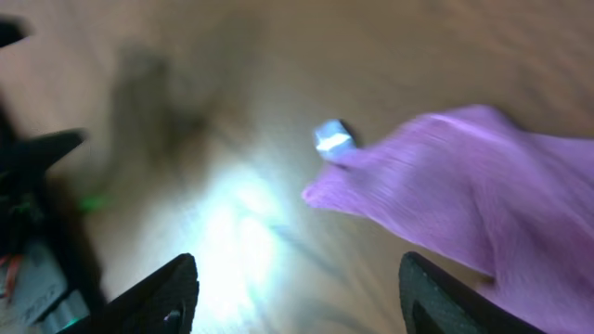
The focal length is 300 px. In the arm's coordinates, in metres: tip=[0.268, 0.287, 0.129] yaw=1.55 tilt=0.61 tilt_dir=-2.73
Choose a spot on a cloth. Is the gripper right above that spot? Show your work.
Cloth: pixel (473, 186)
Going straight down, the gripper lands at: (348, 233)
Error right in the picture ~ 0.086 m
Error up in the picture ~ 0.035 m
Picture right, in the arm's axes = (cos(yaw), sin(yaw)) = (cos(1.55), sin(1.55)) = (0.021, 1.000)
Picture up, in the arm's axes = (-sin(yaw), cos(yaw)) = (-1.000, 0.021)
Move = error right * picture right + error up * picture up = 0.086 * (0.021, 1.000) + 0.035 * (-1.000, 0.021) = (-0.033, 0.087) m
Target = tip + move = (0.268, 0.287) + (-0.033, 0.087) = (0.235, 0.374) m
Distance to move = sqrt((-0.033)**2 + 0.087**2) = 0.093 m
Lined up (within 0.02 m)? 0.093 >= 0.02, so no
